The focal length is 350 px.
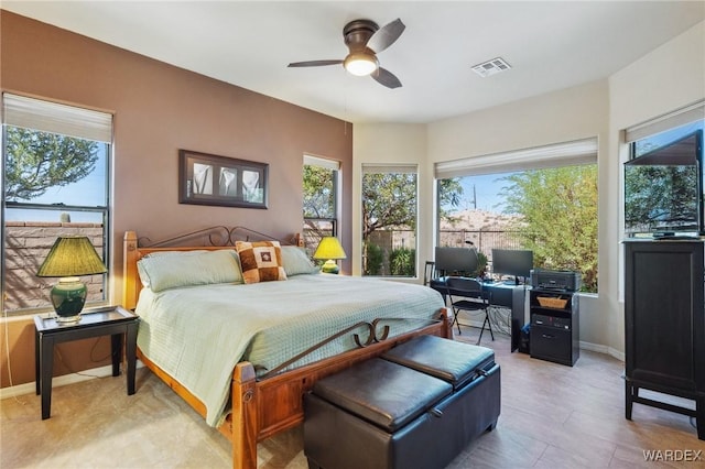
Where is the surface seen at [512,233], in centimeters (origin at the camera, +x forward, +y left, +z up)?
(438, -203, 1)

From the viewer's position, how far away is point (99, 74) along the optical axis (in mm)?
2910

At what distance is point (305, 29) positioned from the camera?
2.68m

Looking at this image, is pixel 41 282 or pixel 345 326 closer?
pixel 345 326

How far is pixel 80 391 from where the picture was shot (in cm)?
260

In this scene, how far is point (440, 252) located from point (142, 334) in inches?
132

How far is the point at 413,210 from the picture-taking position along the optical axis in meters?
5.06

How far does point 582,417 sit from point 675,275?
3.53 ft

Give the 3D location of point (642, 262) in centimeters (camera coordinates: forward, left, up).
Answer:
(228, -191, -19)

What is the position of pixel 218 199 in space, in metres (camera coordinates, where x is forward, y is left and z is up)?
(3.64, 1.41, 0.37)

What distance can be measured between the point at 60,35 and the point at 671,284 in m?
4.72

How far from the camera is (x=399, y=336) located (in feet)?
7.91

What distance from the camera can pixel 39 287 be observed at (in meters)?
2.75

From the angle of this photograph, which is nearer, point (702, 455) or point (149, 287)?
point (702, 455)

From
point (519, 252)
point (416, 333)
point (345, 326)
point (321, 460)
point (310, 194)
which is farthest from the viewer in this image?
point (310, 194)

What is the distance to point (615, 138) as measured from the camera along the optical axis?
3449 millimetres

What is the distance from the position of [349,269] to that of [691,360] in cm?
355

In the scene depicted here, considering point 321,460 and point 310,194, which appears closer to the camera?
point 321,460

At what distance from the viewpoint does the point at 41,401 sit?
2285 mm

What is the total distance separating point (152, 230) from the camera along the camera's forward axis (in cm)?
320

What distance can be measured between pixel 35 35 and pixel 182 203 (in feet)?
5.27

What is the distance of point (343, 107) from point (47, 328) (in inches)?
142

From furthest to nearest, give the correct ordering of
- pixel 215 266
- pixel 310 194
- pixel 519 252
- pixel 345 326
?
pixel 310 194
pixel 519 252
pixel 215 266
pixel 345 326
